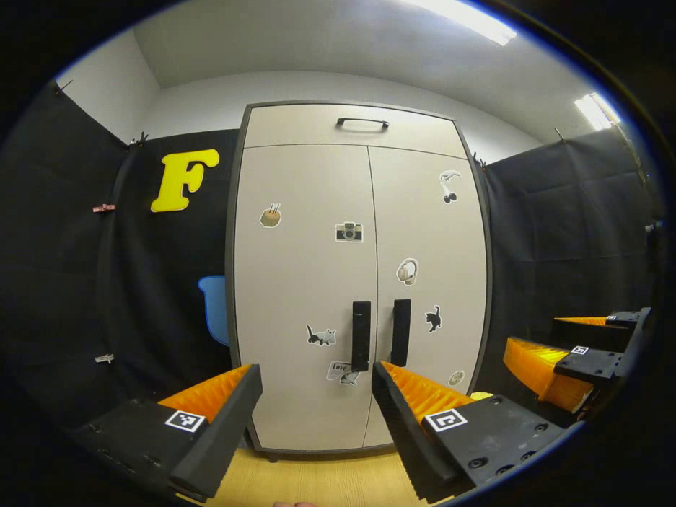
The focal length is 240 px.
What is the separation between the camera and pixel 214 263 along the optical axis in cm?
75.8

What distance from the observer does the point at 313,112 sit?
43.8cm

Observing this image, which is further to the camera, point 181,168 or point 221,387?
point 181,168

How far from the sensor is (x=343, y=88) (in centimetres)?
96.6

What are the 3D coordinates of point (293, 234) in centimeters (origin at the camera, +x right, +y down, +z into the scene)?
(-7.7, -3.9, 40.0)

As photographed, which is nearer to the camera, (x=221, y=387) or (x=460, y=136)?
(x=221, y=387)

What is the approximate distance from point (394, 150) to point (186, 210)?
0.781 m

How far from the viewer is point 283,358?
37.8 centimetres

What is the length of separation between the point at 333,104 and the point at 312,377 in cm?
68.3

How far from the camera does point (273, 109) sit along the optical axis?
16.96 inches

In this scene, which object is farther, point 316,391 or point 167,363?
point 167,363

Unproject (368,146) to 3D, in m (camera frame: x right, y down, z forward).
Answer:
(0.069, -0.254, 0.436)

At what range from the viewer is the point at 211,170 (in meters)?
0.791

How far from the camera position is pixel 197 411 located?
6.7 cm

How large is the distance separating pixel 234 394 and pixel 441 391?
11.1 cm

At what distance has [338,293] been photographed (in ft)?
1.309

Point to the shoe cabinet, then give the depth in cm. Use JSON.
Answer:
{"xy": [361, 284], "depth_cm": 40.5}

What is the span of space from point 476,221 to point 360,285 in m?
0.308
